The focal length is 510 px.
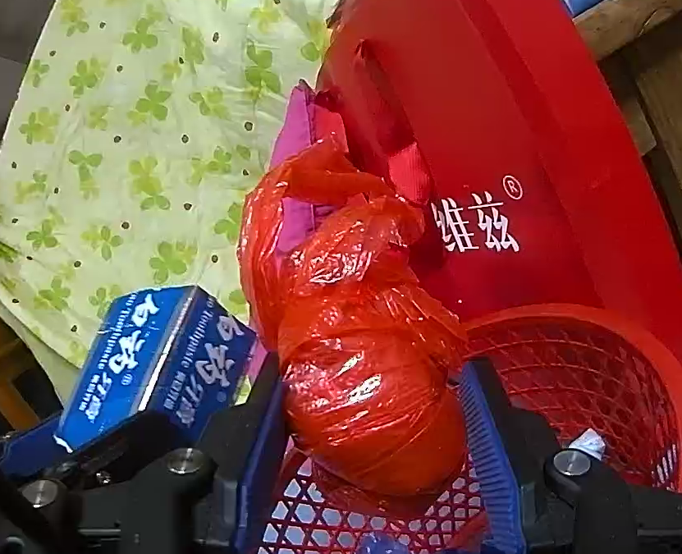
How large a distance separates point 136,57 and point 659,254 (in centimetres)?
124.8

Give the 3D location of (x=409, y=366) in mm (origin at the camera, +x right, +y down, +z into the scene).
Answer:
(15, 20, 110)

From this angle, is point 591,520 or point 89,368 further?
point 89,368

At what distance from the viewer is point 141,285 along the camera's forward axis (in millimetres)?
1188

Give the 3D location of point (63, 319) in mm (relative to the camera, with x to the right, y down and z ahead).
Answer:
(-725, 124, 1177)

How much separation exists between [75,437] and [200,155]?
105.1 cm

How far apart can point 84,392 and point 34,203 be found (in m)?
1.264

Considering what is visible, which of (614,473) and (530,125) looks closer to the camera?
(614,473)

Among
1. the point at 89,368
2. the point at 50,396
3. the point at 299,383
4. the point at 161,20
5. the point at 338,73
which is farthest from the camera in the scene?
the point at 50,396

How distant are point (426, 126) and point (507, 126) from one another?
0.241ft

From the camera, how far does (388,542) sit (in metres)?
0.251

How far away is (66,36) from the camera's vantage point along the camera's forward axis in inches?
44.42

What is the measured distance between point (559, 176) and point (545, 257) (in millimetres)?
50

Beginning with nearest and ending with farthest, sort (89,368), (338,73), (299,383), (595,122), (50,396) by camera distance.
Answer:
1. (299,383)
2. (89,368)
3. (595,122)
4. (338,73)
5. (50,396)

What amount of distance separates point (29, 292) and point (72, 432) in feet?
4.093

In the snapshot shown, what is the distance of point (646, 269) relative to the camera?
24.6 centimetres

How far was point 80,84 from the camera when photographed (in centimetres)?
114.5

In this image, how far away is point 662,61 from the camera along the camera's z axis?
39.3cm

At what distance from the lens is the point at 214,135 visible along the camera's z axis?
1.130 metres

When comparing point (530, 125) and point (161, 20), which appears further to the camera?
point (161, 20)

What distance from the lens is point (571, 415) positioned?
0.910 ft

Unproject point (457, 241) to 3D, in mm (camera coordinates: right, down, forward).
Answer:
(76, -23, 325)

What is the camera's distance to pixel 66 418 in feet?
0.644
